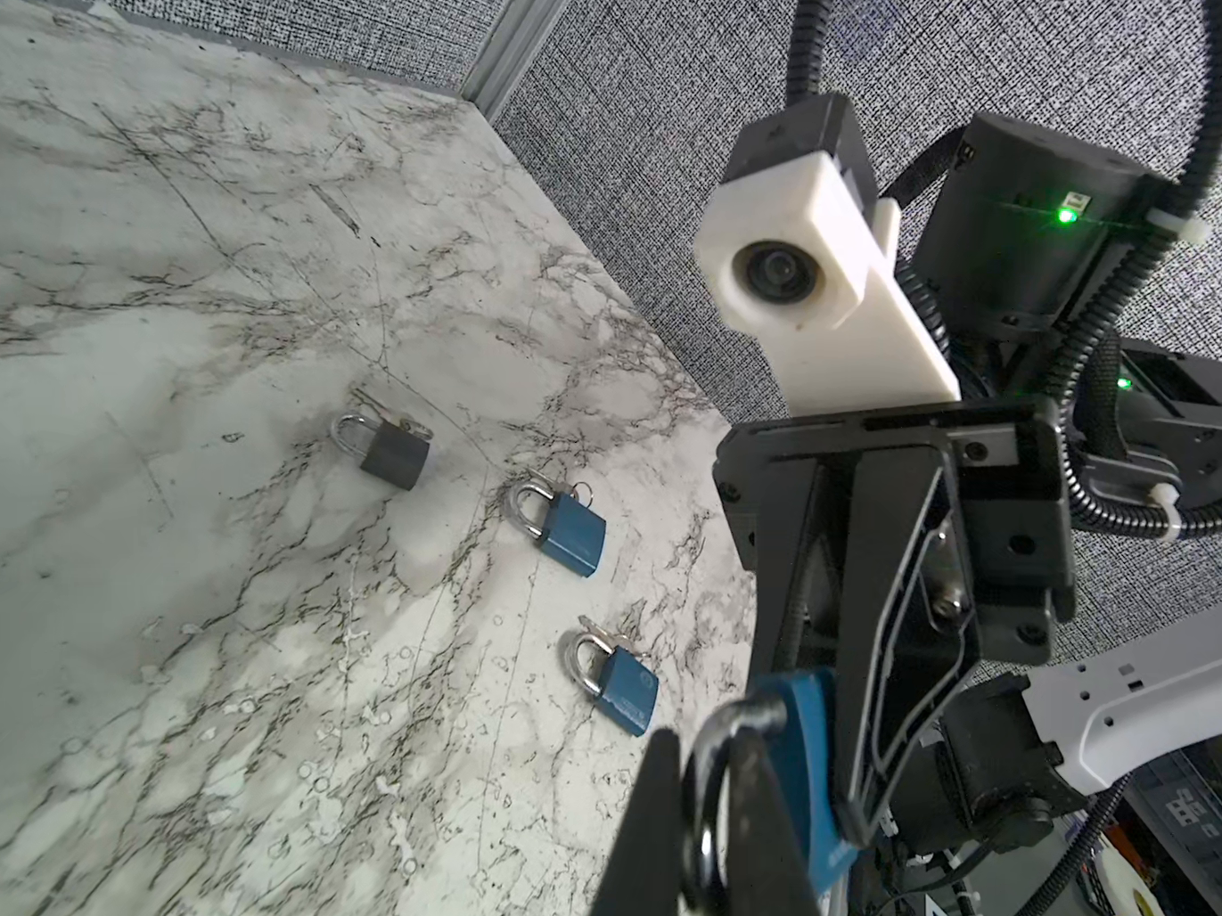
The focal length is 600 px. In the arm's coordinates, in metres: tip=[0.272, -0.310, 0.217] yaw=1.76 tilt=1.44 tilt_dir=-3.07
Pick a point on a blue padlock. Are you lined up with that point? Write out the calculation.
Blue padlock: at (628, 685)
Where the gripper would land, going straight down: (693, 768)
Offset right in the image ~ 0.129 m, ignoring height (the point only appears left of the landing spot because of the viewpoint)
Offset up in the image ~ 0.152 m
Image right, in the arm's axes = (cos(yaw), sin(yaw)) = (cos(1.76), sin(1.76)) = (-0.188, 0.982)
Image up, in the arm's axes = (-sin(yaw), cos(yaw)) = (-0.982, -0.188)
Move = offset right * image right + offset up * image up = 0.129 * (-0.188, 0.982) + 0.152 * (-0.982, -0.188) = (-0.174, 0.098) m
Goal = tip + move = (0.272, -0.310) + (-0.174, 0.098) = (0.098, -0.212) m
Distance to move = sqrt((-0.174)**2 + 0.098**2) = 0.200 m
Lined up (within 0.02 m)? 0.200 >= 0.02, so no
